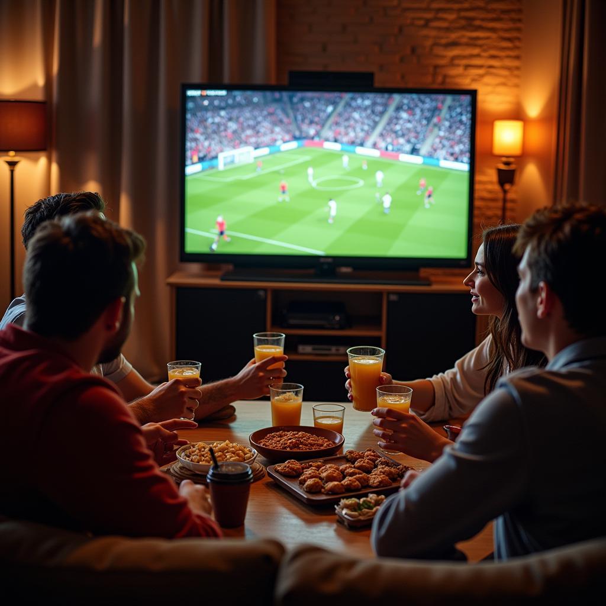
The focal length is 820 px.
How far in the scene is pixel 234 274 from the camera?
514cm

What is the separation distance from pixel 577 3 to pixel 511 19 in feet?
2.51

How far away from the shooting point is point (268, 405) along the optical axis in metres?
2.67

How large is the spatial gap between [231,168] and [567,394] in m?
4.05

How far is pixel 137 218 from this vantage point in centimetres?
541

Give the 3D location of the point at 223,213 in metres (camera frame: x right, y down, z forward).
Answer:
(-0.49, -0.56, 5.14)

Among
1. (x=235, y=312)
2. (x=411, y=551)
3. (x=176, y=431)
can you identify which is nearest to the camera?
(x=411, y=551)

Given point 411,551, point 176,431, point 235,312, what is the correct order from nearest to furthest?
1. point 411,551
2. point 176,431
3. point 235,312

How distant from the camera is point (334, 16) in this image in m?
5.45

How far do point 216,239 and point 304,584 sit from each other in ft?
13.9

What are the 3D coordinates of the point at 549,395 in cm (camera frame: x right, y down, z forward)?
(39, 15, 131)

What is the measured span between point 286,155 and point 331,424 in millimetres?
3145

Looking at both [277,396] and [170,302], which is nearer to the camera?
[277,396]

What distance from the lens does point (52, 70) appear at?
17.6ft

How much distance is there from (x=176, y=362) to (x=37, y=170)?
3.50 m

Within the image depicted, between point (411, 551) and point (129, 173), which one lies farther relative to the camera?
point (129, 173)

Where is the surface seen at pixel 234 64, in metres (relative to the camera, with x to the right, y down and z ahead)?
(-0.44, -1.54, 5.32)

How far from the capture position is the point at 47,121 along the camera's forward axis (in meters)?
5.33

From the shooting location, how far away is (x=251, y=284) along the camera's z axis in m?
4.93

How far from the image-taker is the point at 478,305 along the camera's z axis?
2502mm

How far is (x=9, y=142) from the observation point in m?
4.85

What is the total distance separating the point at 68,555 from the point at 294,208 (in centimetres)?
414
